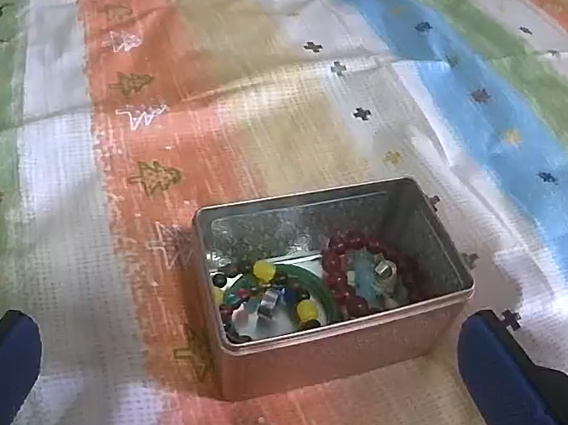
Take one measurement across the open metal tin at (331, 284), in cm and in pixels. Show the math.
Actual span ≈ 11.1 cm
Endpoints: (313, 190), (349, 376)
Span in pixels = sqrt((349 - 313)^2 + (376 - 190)^2) = 189 px
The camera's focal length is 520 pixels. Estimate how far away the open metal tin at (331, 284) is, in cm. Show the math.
Distance = focal length * actual span / span in pixels = 520 * 11.1 / 189 = 30.5 cm
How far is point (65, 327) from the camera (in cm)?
28.8
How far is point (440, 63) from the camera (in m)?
0.51
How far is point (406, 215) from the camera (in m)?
0.32
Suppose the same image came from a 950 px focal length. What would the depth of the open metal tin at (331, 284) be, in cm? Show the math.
Distance = focal length * actual span / span in pixels = 950 * 11.1 / 189 = 55.8 cm
